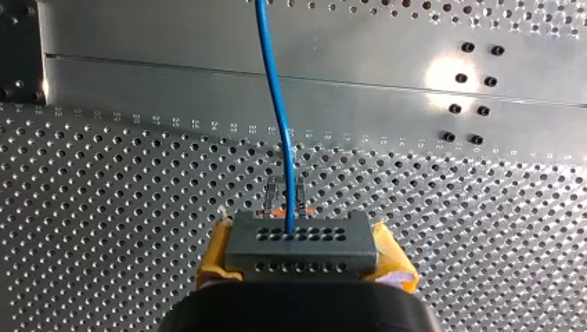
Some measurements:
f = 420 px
Which is nearest the camera out of the surface at column 418, row 210 and the surface at column 436, row 14? the surface at column 436, row 14
camera to the surface at column 251, row 93 distance pls
No need to be exact. Don't use digits. forty-three centimetres
what depth is the surface at column 38, row 53 at
No need to be exact. Don't use digits. forty-one centimetres
